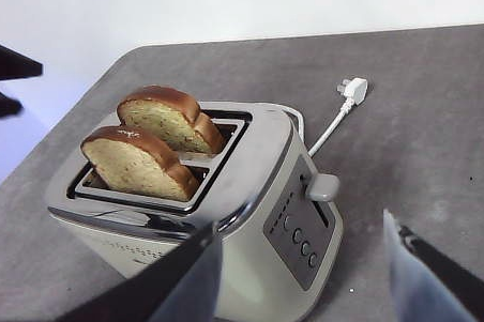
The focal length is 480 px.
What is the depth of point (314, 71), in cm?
79.3
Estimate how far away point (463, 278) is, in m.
0.098
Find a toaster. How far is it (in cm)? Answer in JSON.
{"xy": [262, 195], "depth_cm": 39.0}
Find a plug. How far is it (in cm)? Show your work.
Position in the image: (353, 89)
Edges: (343, 80), (365, 95)
Span in pixels = sqrt((365 - 343)^2 + (95 - 80)^2) = 27 px
Actual span: about 3.9 cm
Distance = focal length * actual span / span in pixels = 480 * 3.9 / 27 = 69.3 cm
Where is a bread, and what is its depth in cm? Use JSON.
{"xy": [132, 161], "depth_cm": 42.8}
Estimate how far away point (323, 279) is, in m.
0.487
